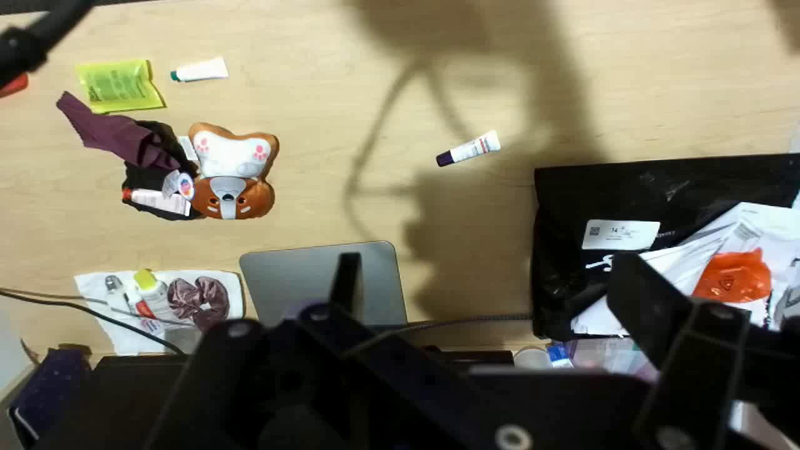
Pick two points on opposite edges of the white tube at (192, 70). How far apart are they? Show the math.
Real size ≈ 7.0 cm
Endpoints: (170, 73), (227, 67)
Size in pixels = √((227 − 170)² + (73 − 67)²) = 57 px
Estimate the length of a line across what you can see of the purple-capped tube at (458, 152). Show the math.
Real size ≈ 8.5 cm
Endpoints: (436, 160), (498, 139)
Size in pixels = √((498 − 436)² + (160 − 139)²) = 65 px
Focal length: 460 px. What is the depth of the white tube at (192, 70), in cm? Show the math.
Depth = focal length × real size / size in pixels = 460 × 7.0 / 57 = 56.5 cm
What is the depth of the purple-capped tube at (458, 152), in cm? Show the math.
Depth = focal length × real size / size in pixels = 460 × 8.5 / 65 = 60.2 cm
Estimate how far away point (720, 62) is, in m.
0.540
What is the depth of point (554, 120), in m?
0.585
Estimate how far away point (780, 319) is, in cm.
66.6
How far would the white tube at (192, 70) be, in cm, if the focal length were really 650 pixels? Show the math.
Depth = focal length × real size / size in pixels = 650 × 7.0 / 57 = 79.8 cm
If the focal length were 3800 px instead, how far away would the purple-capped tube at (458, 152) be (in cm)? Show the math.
Depth = focal length × real size / size in pixels = 3800 × 8.5 / 65 = 496.9 cm
